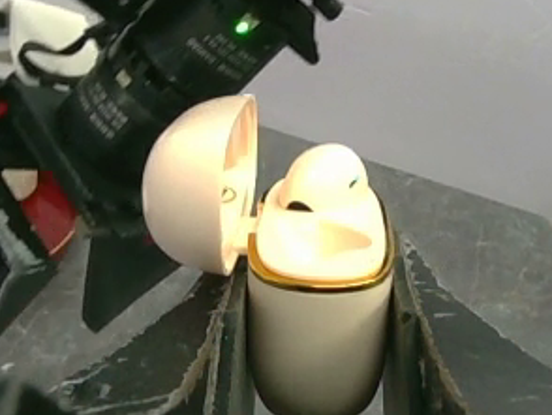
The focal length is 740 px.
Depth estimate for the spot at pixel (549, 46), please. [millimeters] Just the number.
771
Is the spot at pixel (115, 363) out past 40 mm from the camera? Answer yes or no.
Yes
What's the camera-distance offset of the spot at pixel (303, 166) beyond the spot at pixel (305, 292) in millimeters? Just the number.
22
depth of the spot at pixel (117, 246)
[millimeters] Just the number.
409
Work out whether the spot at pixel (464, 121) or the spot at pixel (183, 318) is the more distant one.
spot at pixel (464, 121)
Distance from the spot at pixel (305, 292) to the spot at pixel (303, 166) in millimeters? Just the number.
29
